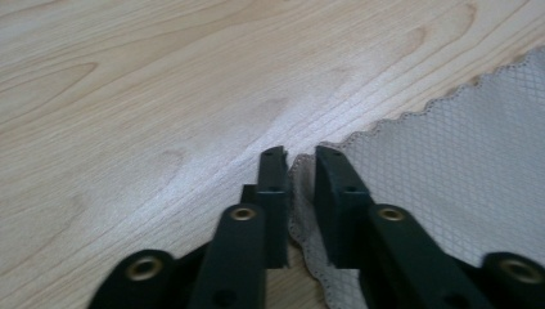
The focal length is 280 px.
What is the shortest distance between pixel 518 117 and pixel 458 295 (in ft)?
0.387

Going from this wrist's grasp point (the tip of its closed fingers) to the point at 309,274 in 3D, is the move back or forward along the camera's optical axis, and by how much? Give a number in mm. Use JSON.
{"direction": "back", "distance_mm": 24}

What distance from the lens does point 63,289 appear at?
0.099 m

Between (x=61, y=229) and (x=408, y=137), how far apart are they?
0.141 m

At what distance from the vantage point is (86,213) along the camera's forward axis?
0.358 ft

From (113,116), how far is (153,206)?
0.047 m

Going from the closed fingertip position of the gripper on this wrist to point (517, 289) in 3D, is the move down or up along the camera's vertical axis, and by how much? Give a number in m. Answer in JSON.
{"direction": "down", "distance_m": 0.016}

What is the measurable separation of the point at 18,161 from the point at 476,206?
18.6 cm

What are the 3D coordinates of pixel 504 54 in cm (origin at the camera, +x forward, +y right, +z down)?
(13.6, 11.4, -4.9)

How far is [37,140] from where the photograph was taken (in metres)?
0.119

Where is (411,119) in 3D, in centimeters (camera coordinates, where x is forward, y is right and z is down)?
(12.4, 6.2, -1.6)

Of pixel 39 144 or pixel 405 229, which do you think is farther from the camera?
pixel 39 144

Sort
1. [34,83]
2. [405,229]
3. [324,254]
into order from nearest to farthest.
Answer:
[405,229] < [324,254] < [34,83]

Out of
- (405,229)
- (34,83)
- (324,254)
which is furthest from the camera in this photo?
(34,83)

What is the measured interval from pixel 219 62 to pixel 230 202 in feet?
0.224

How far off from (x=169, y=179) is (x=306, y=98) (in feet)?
0.227

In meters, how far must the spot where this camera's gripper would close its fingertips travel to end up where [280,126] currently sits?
0.022

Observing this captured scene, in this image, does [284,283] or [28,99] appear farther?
[28,99]

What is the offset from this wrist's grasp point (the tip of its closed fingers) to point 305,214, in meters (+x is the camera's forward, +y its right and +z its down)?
(-0.021, 0.001, 0.012)

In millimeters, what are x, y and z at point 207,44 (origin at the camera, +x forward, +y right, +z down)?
(138, -32, -55)

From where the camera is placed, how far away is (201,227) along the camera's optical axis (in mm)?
107

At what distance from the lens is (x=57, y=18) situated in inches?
5.64

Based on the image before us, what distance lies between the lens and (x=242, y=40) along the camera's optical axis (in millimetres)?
139

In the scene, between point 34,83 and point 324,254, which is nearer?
point 324,254

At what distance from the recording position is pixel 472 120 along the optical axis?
0.124 metres

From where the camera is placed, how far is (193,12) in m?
0.145

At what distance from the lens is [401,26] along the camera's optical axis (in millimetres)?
143
